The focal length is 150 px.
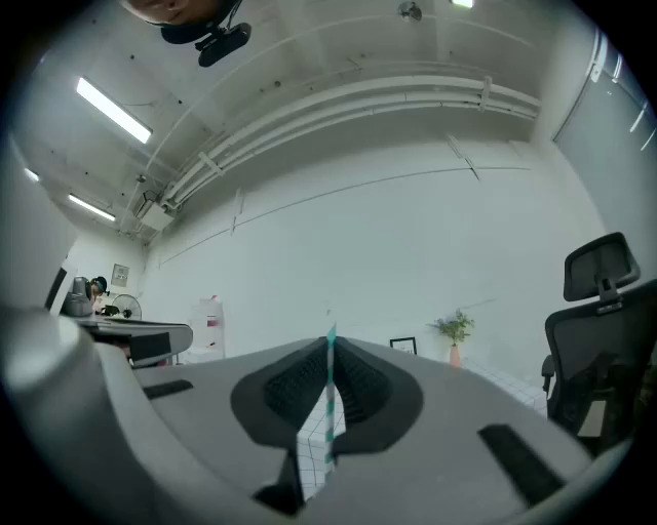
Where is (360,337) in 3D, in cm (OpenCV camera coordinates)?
(20.1, 51.0, 97.5)

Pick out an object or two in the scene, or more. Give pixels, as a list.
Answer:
- teal-and-white striped straw (330, 401)

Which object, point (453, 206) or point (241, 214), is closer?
point (453, 206)

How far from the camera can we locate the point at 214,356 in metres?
1.176

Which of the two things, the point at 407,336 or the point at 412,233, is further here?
the point at 412,233

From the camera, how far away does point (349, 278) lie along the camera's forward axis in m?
1.121

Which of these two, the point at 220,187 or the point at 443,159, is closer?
the point at 443,159

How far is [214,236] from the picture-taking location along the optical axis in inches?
73.25

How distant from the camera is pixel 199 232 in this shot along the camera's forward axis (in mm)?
2068

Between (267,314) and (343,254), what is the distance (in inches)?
32.27

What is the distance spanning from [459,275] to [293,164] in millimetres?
2124

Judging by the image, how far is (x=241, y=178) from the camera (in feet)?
6.873

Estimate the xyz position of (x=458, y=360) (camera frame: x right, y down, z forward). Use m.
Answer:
(0.720, 0.557, 0.642)

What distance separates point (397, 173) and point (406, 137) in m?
0.668

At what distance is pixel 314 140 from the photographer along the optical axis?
1.797m

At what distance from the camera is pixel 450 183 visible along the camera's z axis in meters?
1.072

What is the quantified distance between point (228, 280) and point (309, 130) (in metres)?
1.810

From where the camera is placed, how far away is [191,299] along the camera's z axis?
1683 mm
